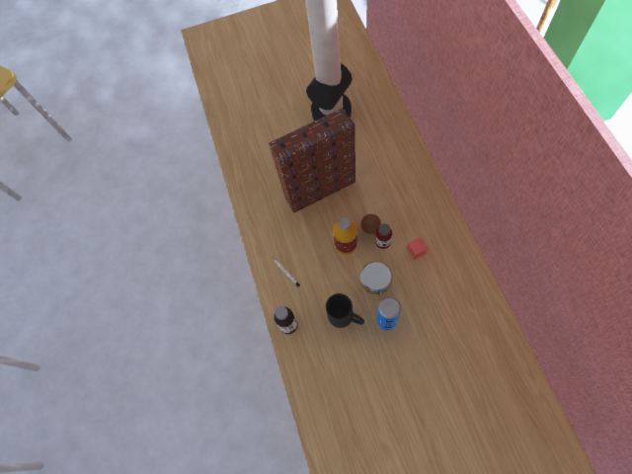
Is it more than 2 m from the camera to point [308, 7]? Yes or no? no
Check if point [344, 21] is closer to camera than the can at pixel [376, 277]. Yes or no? no
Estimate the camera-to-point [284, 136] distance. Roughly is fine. 1.17 m
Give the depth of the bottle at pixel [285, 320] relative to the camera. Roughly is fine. 1.16 m
